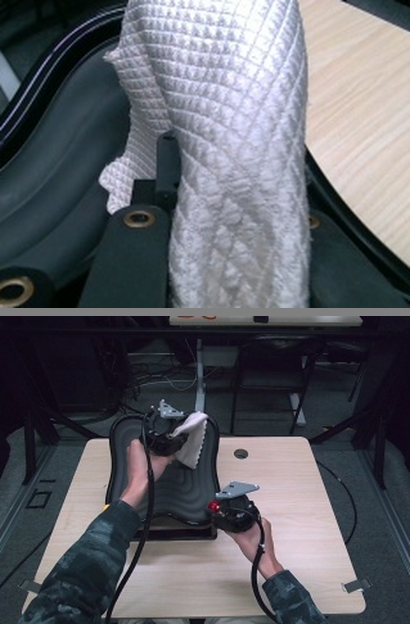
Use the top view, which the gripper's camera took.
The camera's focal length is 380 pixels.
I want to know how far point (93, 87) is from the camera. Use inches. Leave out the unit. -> 7.2
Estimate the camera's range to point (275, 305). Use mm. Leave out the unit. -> 66
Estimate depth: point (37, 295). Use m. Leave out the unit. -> 0.060
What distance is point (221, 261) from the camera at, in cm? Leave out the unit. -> 7.1
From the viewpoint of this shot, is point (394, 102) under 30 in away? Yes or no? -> Yes
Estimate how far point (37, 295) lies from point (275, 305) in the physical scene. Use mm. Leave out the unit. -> 39
